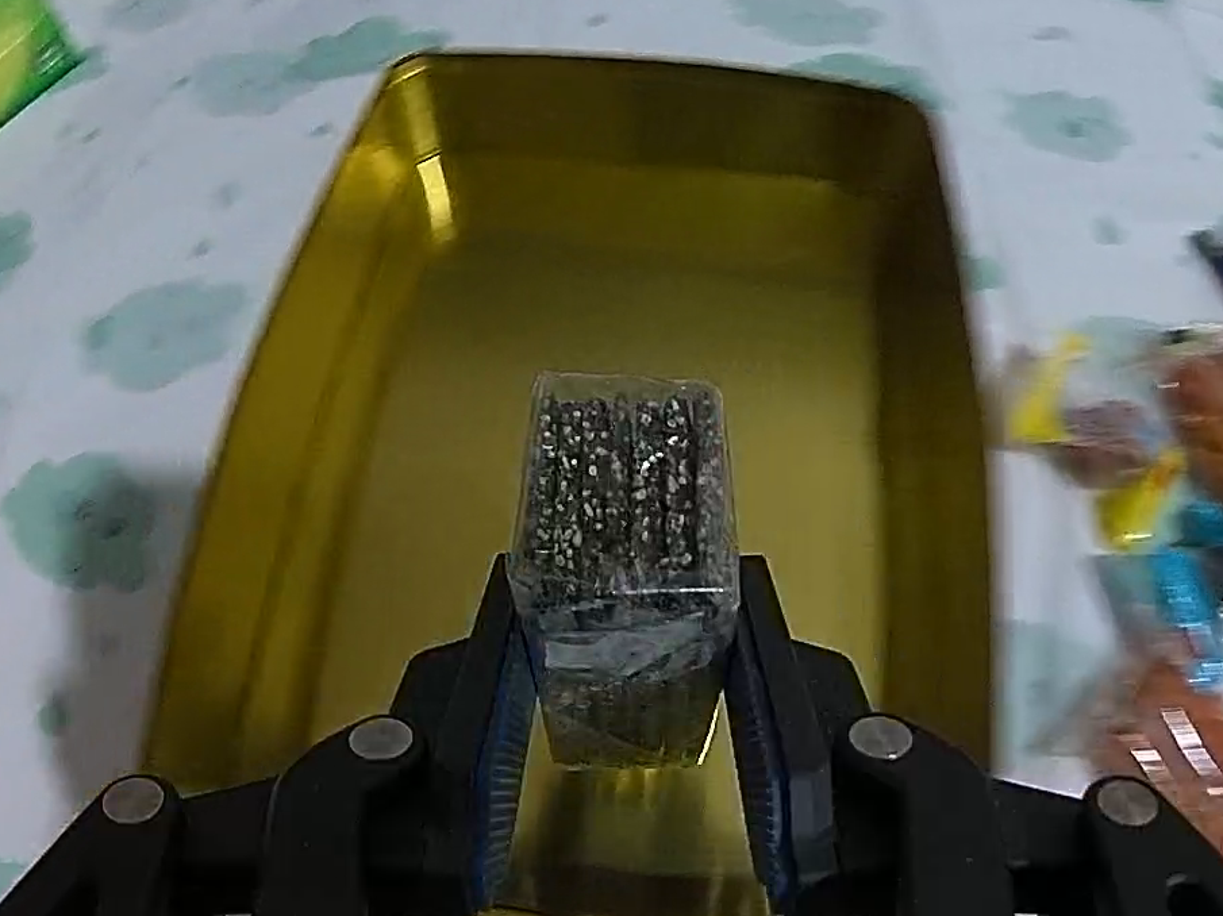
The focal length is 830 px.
- The tin located at <365, 315>: which way does the sesame pack have to move to get there, right or left?
- left
- depth check: moving the tin located at <365, 315> to the sesame pack, does it go closer to the camera or farther from it?
- closer
- Using the sesame pack as the origin, is the tin located at <365, 315> up or down along the image's vertical axis?
- up
- Is the sesame pack narrow enough for fingers limited to a 1.2 cm opening? Write 1 for yes and 0 for no.
- 0
